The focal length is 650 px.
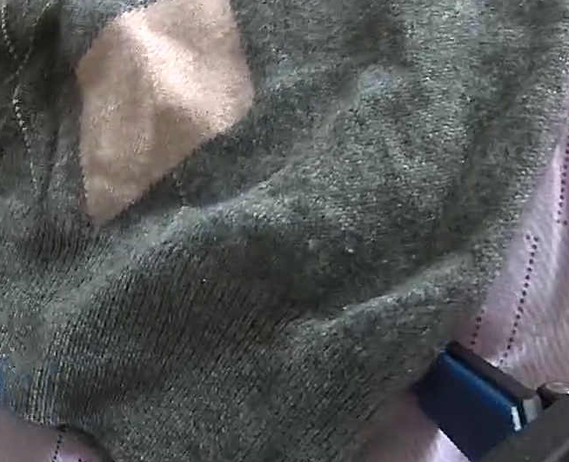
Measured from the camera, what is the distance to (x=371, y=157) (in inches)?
5.74

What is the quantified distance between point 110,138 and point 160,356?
2.56 inches

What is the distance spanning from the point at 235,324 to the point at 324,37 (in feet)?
0.250

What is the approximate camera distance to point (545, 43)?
0.140 metres

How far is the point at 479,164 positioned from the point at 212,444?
0.087 m

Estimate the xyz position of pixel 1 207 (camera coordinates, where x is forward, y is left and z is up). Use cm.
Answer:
(19.3, 9.0, 0.7)

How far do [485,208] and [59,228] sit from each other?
0.117 meters

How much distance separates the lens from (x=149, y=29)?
0.184 metres

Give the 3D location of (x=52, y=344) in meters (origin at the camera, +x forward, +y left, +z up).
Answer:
(0.161, 0.060, -0.030)

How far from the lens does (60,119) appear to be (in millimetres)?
194

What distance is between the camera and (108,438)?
156 mm

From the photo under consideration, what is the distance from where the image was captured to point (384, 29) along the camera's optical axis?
0.156 meters

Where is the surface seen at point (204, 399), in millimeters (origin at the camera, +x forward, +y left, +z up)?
(150, 19, -40)

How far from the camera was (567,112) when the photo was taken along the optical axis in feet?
0.443

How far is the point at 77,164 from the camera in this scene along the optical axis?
183mm

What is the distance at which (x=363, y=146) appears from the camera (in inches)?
5.82

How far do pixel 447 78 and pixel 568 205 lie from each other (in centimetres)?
4.1

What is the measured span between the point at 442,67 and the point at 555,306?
6.1 centimetres
